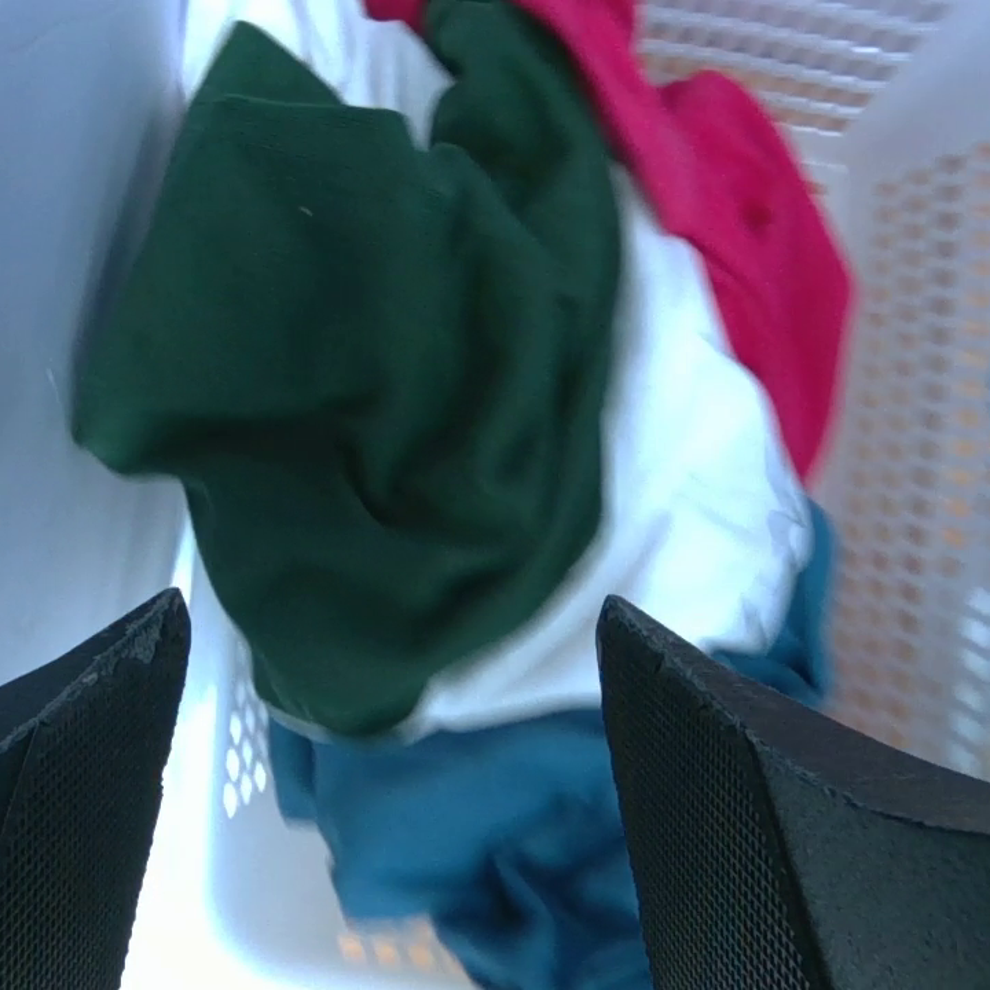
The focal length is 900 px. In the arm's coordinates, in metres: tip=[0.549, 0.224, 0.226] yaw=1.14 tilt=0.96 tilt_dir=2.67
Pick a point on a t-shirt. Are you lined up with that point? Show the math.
T-shirt: pixel (393, 414)
Where the gripper would land, going straight down: (376, 604)
Error right in the image ≈ 0.003 m
Error up in the image ≈ 0.046 m
Image right, in the arm's axes = (cos(yaw), sin(yaw)) = (cos(1.14), sin(1.14)) = (0.418, 0.909)
Image up, in the arm's axes = (-sin(yaw), cos(yaw)) = (-0.909, 0.418)
Move = error right × image right + error up × image up = 0.003 × (0.418, 0.909) + 0.046 × (-0.909, 0.418) = (-0.041, 0.022) m
Goal = tip + move = (0.549, 0.224) + (-0.041, 0.022) = (0.508, 0.246) m
Length of the move = √((-0.041)² + 0.022²) = 0.047 m
Lined up (within 0.02 m)? 0.047 ≥ 0.02, so no
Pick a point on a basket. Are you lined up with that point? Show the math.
Basket: pixel (950, 414)
Where the gripper would land, going straight down: (376, 604)
Error right in the image ≈ 0.202 m
Error up in the image ≈ 0.064 m
Image right, in the arm's axes = (cos(yaw), sin(yaw)) = (cos(1.14), sin(1.14)) = (0.418, 0.909)
Image up, in the arm's axes = (-sin(yaw), cos(yaw)) = (-0.909, 0.418)
Move = error right × image right + error up × image up = 0.202 × (0.418, 0.909) + 0.064 × (-0.909, 0.418) = (0.026, 0.210) m
Goal = tip + move = (0.549, 0.224) + (0.026, 0.210) = (0.575, 0.434) m
Length of the move = √(0.026² + 0.210²) = 0.212 m
Lined up (within 0.02 m)? 0.212 ≥ 0.02, so no
